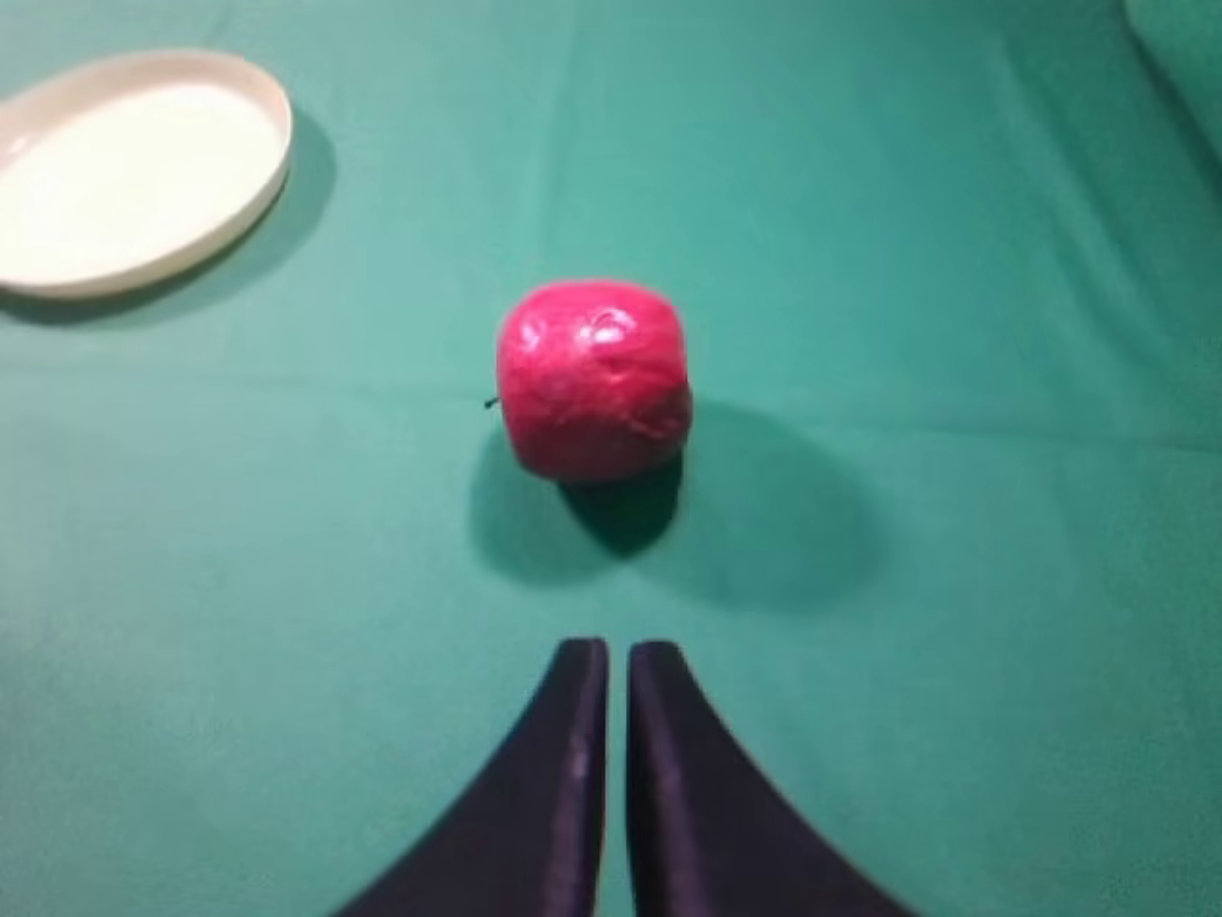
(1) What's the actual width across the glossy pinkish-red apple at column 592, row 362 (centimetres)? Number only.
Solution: 6.6
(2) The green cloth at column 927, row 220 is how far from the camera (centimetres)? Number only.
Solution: 44.5
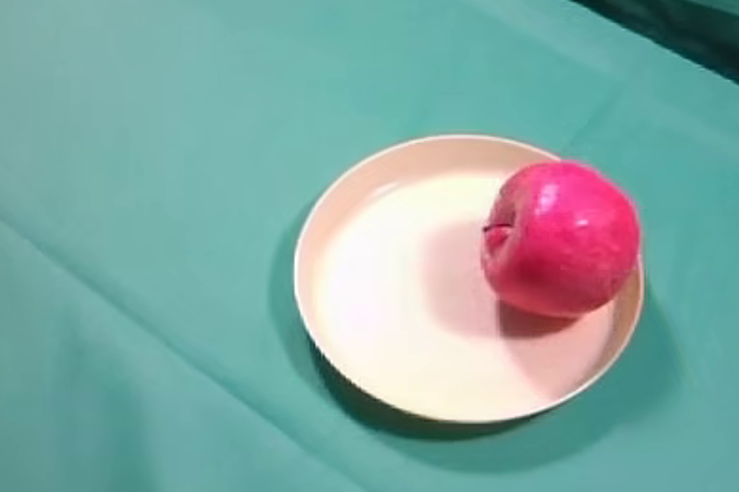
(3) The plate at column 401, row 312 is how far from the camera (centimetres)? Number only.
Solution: 50.5
